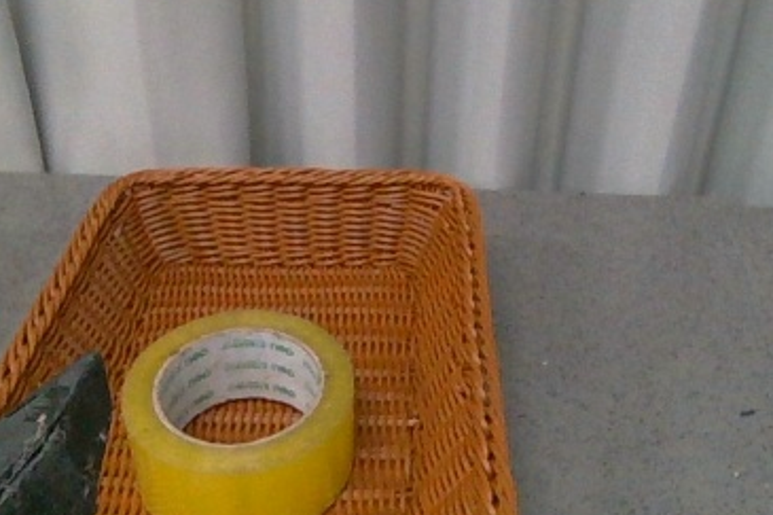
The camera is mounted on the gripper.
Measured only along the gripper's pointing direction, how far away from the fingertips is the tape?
about 173 mm

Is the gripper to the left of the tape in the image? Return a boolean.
false

